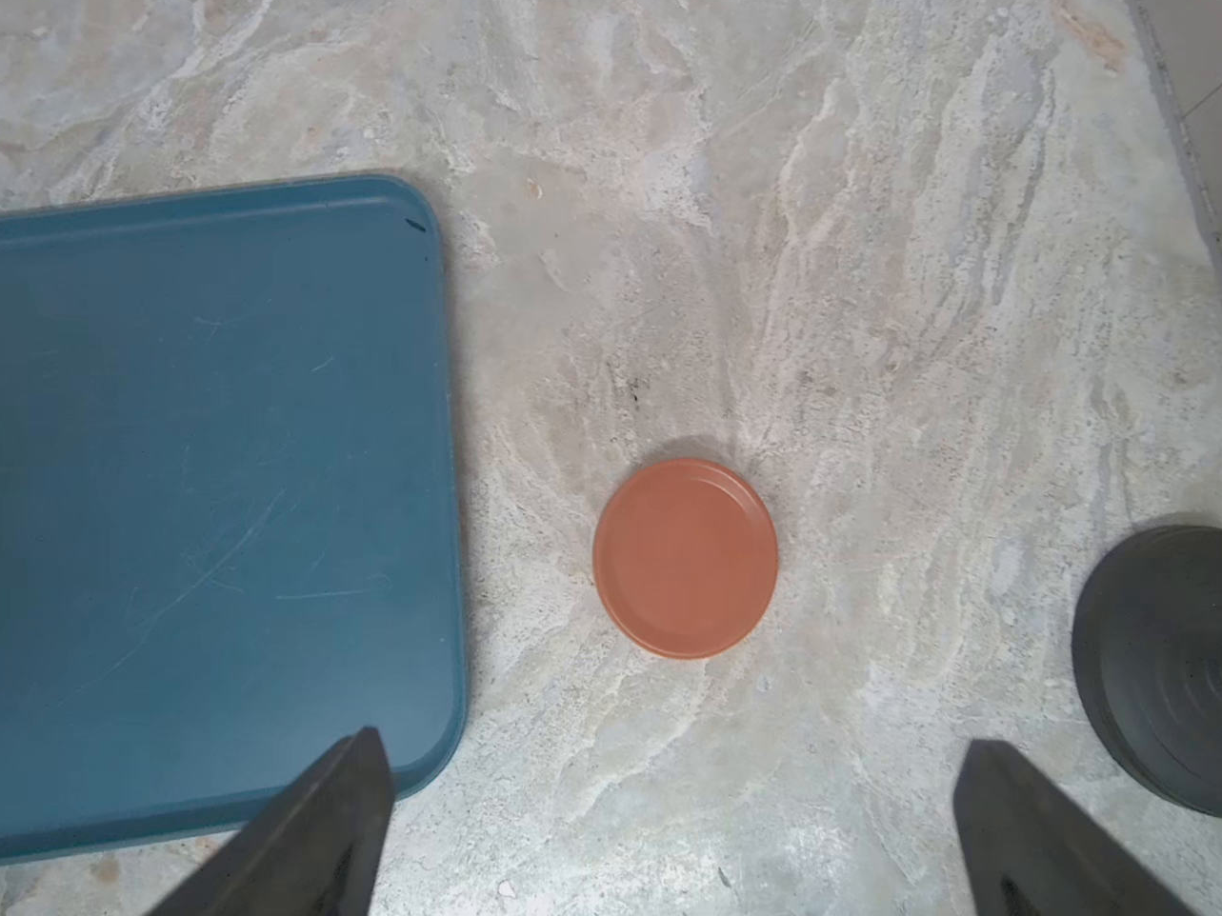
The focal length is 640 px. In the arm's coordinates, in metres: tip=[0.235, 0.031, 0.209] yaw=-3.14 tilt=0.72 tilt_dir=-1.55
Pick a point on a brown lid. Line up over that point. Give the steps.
Brown lid: at (689, 560)
Going straight down, the gripper lands at: (677, 645)
Error right in the picture ≈ 0.005 m
Error up in the picture ≈ 0.033 m
Picture right, in the arm's axes = (cos(yaw), sin(yaw)) = (cos(-3.14), sin(-3.14)) = (-1.000, -0.002)
Picture up, in the arm's axes = (-sin(yaw), cos(yaw)) = (0.002, -1.000)
Move = error right × picture right + error up × picture up = 0.005 × (-1.000, -0.002) + 0.033 × (0.002, -1.000) = (-0.005, -0.033) m
New position = tip + move = (0.235, 0.031) + (-0.005, -0.033) = (0.230, -0.002) m
Distance to move = √((-0.005)² + (-0.033)²) = 0.033 m
Lined up before the move (within 0.02 m)? 0.033 ≥ 0.02, so no
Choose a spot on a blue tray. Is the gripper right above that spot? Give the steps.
Blue tray: at (123, 584)
Going straight down, the gripper lands at: (677, 645)
Error right in the picture ≈ -0.249 m
Error up in the picture ≈ 0.021 m
Picture right, in the arm's axes = (cos(yaw), sin(yaw)) = (cos(-3.14), sin(-3.14)) = (-1.000, -0.002)
Picture up, in the arm's axes = (-sin(yaw), cos(yaw)) = (0.002, -1.000)
Move = error right × picture right + error up × picture up = -0.249 × (-1.000, -0.002) + 0.021 × (0.002, -1.000) = (0.249, -0.021) m
New position = tip + move = (0.235, 0.031) + (0.249, -0.021) = (0.484, 0.010) m
Distance to move = √(0.249² + (-0.021)²) = 0.250 m
Lined up (within 0.02 m)? 0.250 ≥ 0.02, so no
